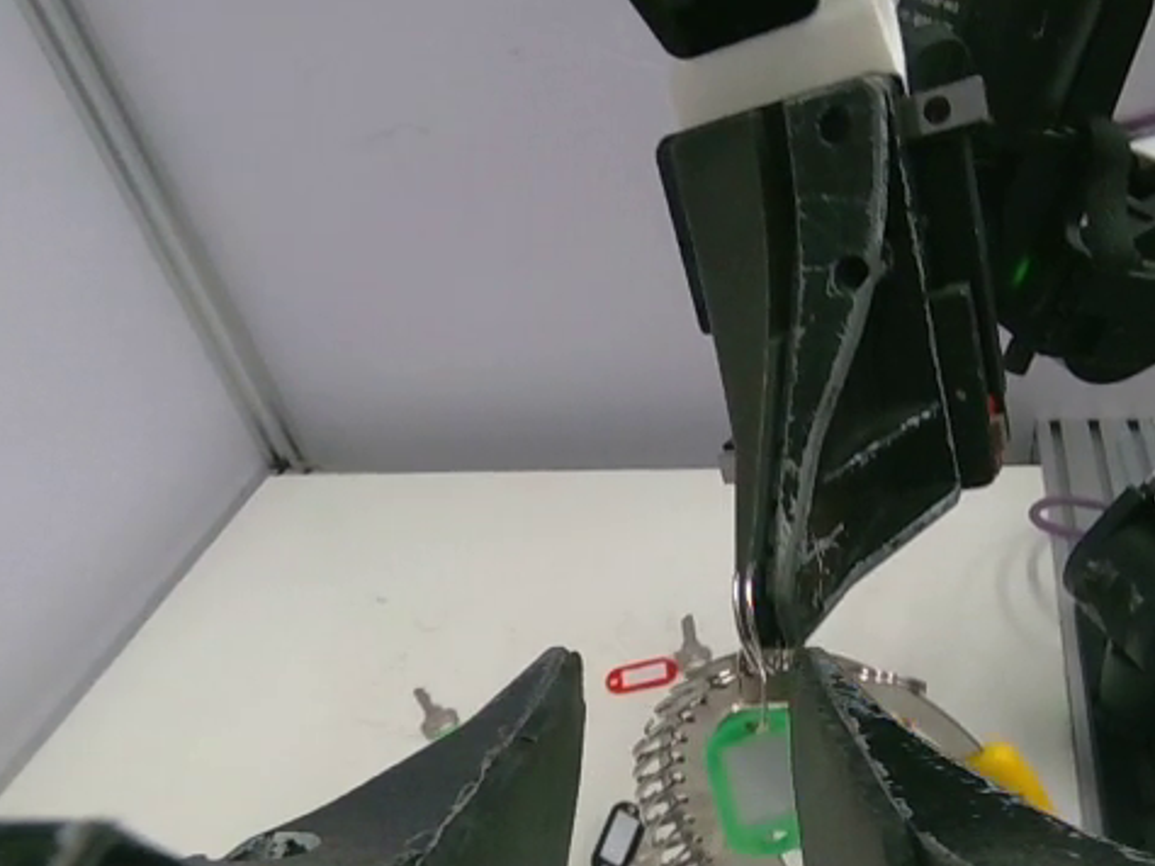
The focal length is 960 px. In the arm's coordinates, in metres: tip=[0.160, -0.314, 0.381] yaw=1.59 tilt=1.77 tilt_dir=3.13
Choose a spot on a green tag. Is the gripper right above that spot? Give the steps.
Green tag: pixel (750, 782)
Where the gripper would land: below the picture
Offset right in the picture ≈ 0.003 m
Offset up in the picture ≈ 0.017 m
Picture right, in the arm's axes = (cos(yaw), sin(yaw)) = (cos(1.59), sin(1.59)) = (-0.019, 1.000)
Picture up, in the arm's axes = (-sin(yaw), cos(yaw)) = (-1.000, -0.019)
Move = offset right × picture right + offset up × picture up = 0.003 × (-0.019, 1.000) + 0.017 × (-1.000, -0.019) = (-0.017, 0.003) m
Target = tip + move = (0.160, -0.314) + (-0.017, 0.003) = (0.143, -0.311) m
Length of the move = √((-0.017)² + 0.003²) = 0.017 m
Lined up (within 0.02 m)? 0.017 < 0.02, so yes
